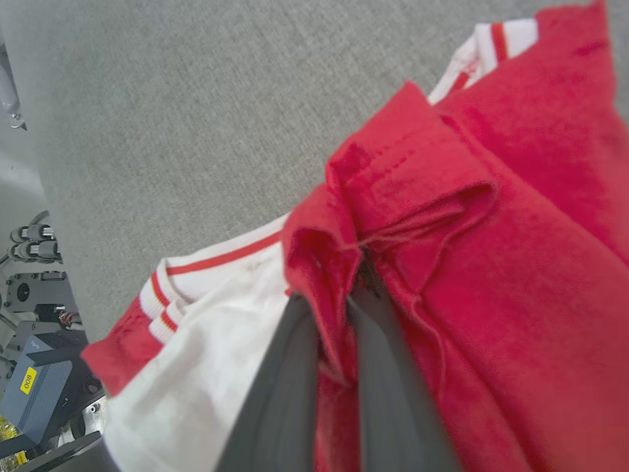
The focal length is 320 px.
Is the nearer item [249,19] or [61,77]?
[249,19]

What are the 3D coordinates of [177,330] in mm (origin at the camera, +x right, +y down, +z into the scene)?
(-49, 34, 116)

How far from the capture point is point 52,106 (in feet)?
0.561

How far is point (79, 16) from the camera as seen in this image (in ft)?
0.549

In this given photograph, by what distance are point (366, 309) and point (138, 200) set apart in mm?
118

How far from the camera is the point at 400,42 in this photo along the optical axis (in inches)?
4.30

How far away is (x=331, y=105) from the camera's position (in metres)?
0.115

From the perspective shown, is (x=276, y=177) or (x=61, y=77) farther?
(x=61, y=77)

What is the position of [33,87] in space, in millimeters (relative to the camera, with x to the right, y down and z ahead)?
(-156, -82, 178)

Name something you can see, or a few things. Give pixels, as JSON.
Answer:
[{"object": "garment", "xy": [539, 276]}]

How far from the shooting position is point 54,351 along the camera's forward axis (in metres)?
0.402

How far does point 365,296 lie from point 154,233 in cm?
10.2

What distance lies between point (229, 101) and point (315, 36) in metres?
0.042

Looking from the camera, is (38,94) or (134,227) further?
(38,94)

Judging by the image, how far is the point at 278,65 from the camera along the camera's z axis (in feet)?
0.406

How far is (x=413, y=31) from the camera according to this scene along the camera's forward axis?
10.8 cm

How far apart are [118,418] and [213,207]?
0.249 feet

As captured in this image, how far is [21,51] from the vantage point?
0.185 m
